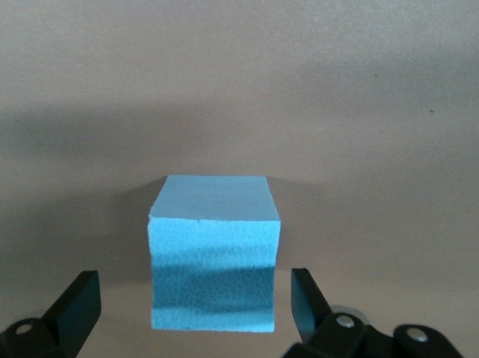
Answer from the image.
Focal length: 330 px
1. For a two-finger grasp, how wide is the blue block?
about 0.052 m
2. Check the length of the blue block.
about 0.078 m
